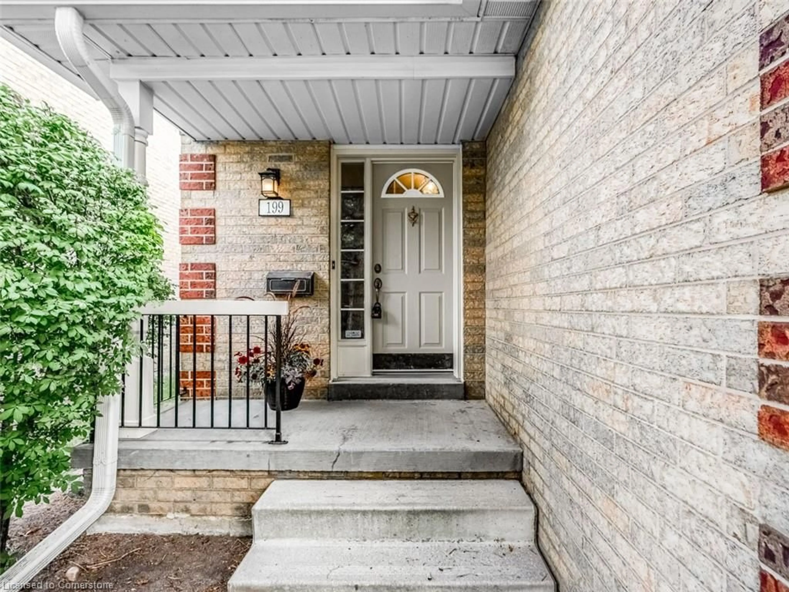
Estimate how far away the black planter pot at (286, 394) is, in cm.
300.0
